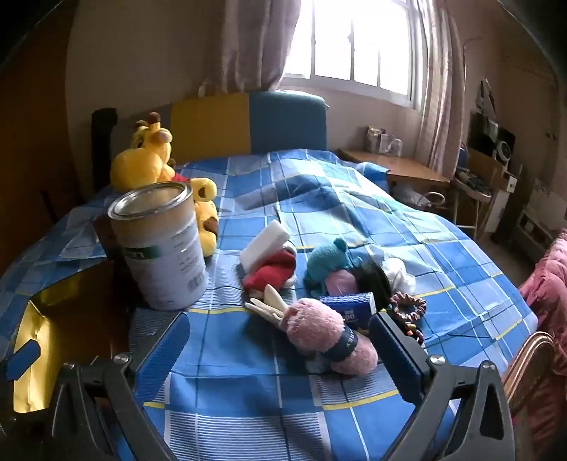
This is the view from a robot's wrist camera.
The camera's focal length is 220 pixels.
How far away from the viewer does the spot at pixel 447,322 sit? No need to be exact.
Roughly 0.27m.

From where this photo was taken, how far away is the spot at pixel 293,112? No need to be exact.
Roughly 0.88m.

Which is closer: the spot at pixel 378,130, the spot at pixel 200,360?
The spot at pixel 200,360.

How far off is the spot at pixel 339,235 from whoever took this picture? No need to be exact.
Roughly 0.48m.

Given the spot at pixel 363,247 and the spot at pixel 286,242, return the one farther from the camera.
The spot at pixel 363,247.

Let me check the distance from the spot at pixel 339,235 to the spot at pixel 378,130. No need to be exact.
Roughly 1.16m.

